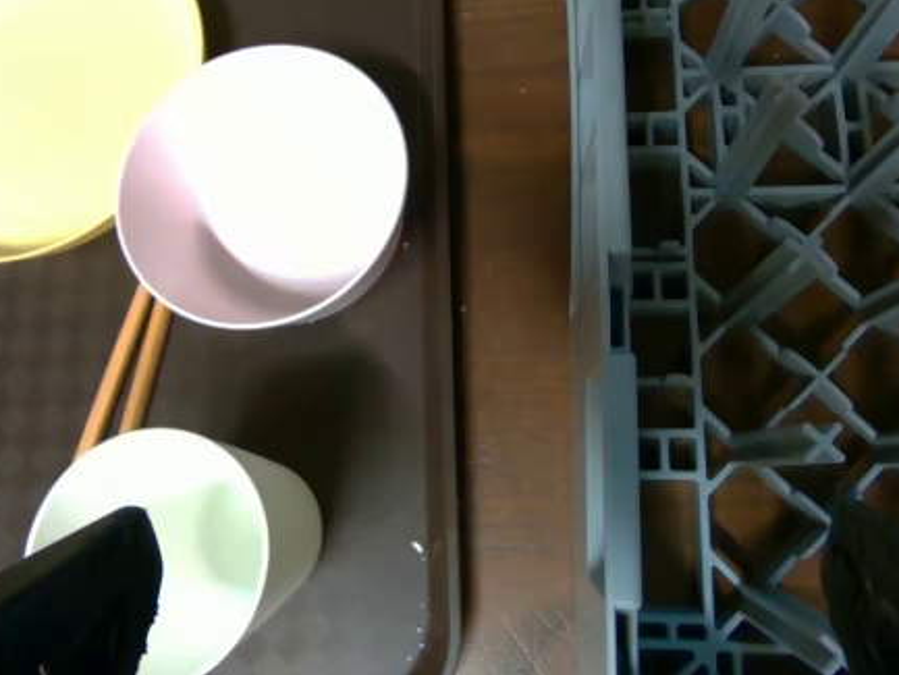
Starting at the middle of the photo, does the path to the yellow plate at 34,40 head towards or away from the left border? towards
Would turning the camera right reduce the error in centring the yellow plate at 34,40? no
